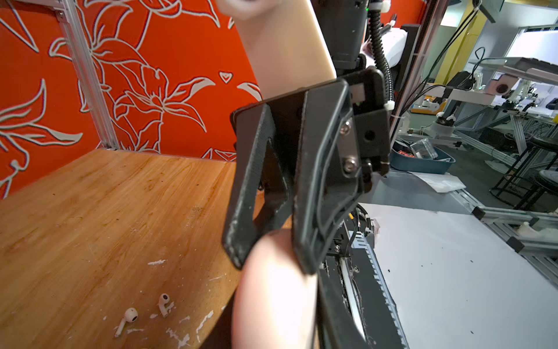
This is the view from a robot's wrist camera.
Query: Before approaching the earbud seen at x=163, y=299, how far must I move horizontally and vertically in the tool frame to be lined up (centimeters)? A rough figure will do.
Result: You'd move 18 centimeters left and 22 centimeters down.
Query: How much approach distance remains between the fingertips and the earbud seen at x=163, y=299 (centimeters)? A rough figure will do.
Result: I'd say 12 centimeters.
